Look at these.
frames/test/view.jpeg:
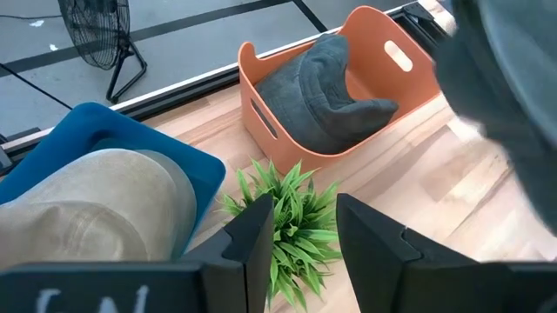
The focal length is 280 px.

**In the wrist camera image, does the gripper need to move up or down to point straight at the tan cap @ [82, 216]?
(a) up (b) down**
b

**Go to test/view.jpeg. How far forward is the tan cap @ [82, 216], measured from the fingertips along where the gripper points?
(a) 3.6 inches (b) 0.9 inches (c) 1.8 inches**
a

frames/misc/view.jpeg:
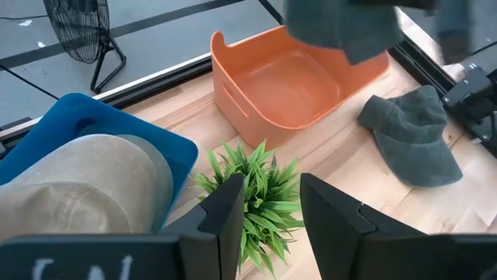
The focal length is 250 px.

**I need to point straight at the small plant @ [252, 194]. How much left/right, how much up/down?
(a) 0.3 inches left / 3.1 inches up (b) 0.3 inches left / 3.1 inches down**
b

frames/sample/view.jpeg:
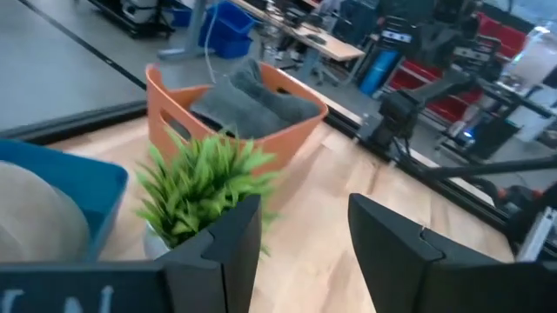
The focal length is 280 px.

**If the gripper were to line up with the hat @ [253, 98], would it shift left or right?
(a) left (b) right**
a

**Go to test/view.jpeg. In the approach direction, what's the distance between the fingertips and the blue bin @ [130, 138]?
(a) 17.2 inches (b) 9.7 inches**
b

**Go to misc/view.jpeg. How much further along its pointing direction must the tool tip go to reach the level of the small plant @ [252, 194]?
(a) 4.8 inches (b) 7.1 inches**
a

